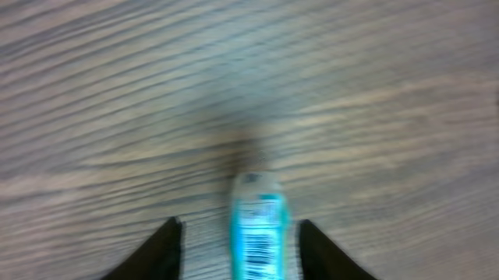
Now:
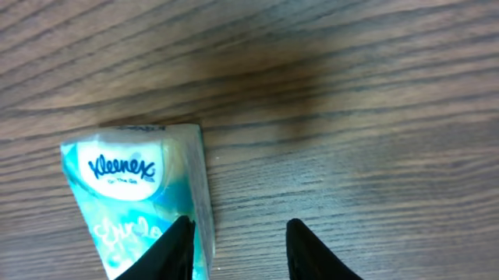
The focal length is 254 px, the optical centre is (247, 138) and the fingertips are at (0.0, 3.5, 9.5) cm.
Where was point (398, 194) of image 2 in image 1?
[357, 220]
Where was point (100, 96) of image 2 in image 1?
[149, 154]
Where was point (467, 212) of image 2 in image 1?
[400, 230]
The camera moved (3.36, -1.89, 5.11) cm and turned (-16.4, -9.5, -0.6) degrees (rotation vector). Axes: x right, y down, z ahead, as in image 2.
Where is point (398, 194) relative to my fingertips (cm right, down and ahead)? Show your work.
Match in image 1: (357, 220)
Lens distortion: small
Without the rotation = (357, 220) rotated by (16.4, 9.5, 0.6) degrees = (403, 150)
Disparity in y = 150 - 194 = -44 px
Pixels from centre = 150 - 138 = 12 px
Depth = (focal length * move down - pixels from centre * move ahead) / disparity = (254 * (-1.89) - 12 * 5.11) / (-44) = (-480.06 - 61.32) / (-44) = -541.38 / (-44) = 12.3 cm
Right of the camera = (x - centre x) * depth / focal length = (398 - 247) * 12.3 / 254 = 7.3 cm
Down from the camera = (y - centre y) * depth / focal length = (194 - 138) * 12.3 / 254 = 2.7 cm
From the fingertips = (right, down, depth) - fingertips = (7.3, 2.7, 12.3) - (0.0, 3.5, 9.5) = (7.3, -0.8, 2.8) cm
Would closing now pinch that exact spot? no
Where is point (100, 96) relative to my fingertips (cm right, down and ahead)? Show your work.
Match in image 1: (149, 154)
Lens distortion: small
Without the rotation = (149, 154) rotated by (16.4, 9.5, 0.6) degrees = (194, 80)
Disparity in x = 194 - 100 = 94 px
Pixels from centre = 194 - 247 = -53 px
Depth = (focal length * move right - pixels from centre * move ahead) / disparity = (254 * 3.36 - (-53) * 5.11) / 94 = (853.44 - (-270.83)) / 94 = 1124.27 / 94 = 12.0 cm
Right of the camera = (x - centre x) * depth / focal length = (100 - 247) * 12.0 / 254 = -6.9 cm
Down from the camera = (y - centre y) * depth / focal length = (96 - 138) * 12.0 / 254 = -2.0 cm
From the fingertips = (right, down, depth) - fingertips = (-6.9, -2.0, 12.0) - (0.0, 3.5, 9.5) = (-6.9, -5.5, 2.5) cm
Would closing now pinch that exact spot? no
